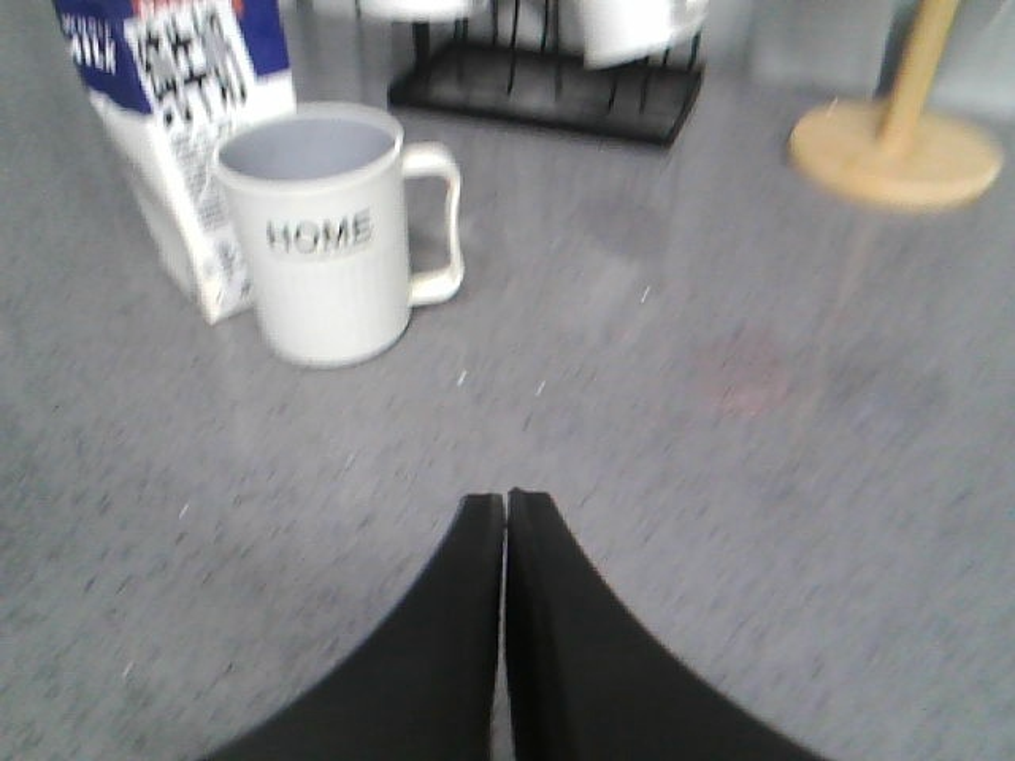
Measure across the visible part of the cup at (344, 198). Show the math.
Actual size ≈ 12.8 cm
Endpoints: (317, 105), (388, 346)
Size in pixels = sqrt((388 - 317)^2 + (346 - 105)^2) = 251 px
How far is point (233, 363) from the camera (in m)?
0.39
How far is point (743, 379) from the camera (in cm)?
38.9
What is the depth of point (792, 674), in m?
0.27
